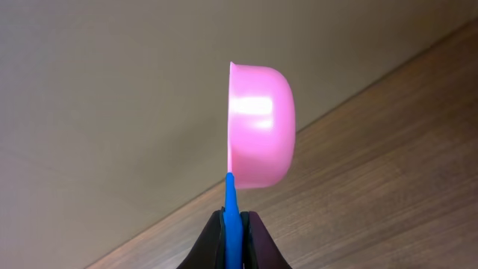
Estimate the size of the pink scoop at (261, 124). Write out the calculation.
Physical span ~ 6.2 cm
Opposite edges: (261, 66), (261, 187)
Span in pixels = 187 - 66 = 121 px
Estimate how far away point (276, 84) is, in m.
0.118
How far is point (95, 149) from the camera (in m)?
0.376
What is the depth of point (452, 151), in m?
0.374
